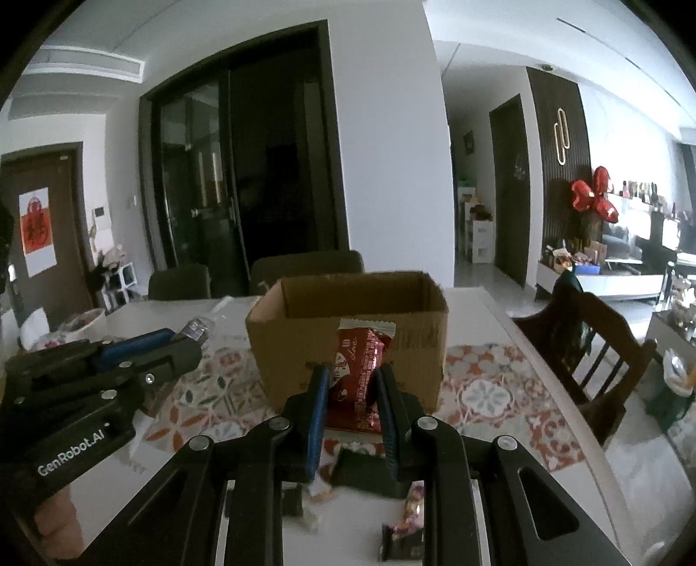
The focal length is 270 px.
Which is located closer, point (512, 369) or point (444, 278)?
point (512, 369)

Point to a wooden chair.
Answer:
(613, 328)

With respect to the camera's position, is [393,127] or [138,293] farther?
[138,293]

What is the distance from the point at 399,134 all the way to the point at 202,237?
148.8 centimetres

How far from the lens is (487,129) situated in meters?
2.73

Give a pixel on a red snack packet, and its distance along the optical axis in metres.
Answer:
(361,374), 0.115 metres

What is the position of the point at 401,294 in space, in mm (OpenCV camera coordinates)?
(76, -8, 413)

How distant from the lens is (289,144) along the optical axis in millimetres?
1462

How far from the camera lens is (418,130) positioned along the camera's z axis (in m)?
1.20

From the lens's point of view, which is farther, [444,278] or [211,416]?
[444,278]

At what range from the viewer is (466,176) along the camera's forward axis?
12.108ft

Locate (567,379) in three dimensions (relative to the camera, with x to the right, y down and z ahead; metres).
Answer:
(0.494, 0.183, 0.447)

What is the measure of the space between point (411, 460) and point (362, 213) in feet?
4.72

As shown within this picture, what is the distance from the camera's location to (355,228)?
1447mm

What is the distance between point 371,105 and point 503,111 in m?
2.25

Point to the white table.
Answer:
[348, 535]

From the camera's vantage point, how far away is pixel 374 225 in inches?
56.33

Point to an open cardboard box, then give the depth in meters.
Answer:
(297,352), 0.300 meters

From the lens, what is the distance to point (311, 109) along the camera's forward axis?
1340 millimetres

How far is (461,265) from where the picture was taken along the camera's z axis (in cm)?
335.0

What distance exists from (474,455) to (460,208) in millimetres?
4067

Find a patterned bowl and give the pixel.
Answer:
[73, 326]
